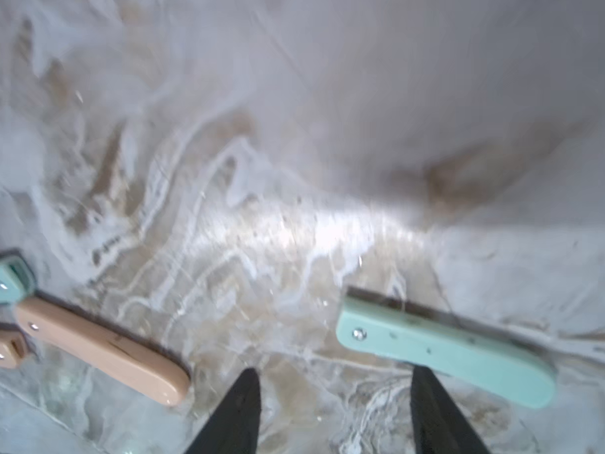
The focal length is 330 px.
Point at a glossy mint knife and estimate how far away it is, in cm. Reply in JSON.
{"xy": [382, 330], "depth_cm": 14.3}
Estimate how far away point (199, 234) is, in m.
0.152
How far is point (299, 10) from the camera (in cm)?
11.5
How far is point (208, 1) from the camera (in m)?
0.118
